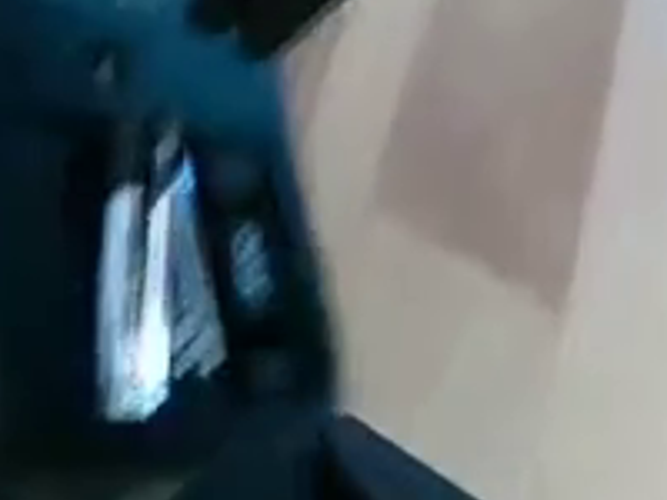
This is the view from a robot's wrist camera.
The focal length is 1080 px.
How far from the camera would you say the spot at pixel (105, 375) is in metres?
0.121

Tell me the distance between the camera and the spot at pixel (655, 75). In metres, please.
0.246

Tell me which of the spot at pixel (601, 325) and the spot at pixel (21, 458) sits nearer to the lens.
spot at pixel (21, 458)

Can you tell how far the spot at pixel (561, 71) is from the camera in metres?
0.231

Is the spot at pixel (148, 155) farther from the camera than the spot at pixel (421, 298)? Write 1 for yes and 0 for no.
0

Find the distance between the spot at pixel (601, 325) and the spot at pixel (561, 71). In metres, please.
0.054

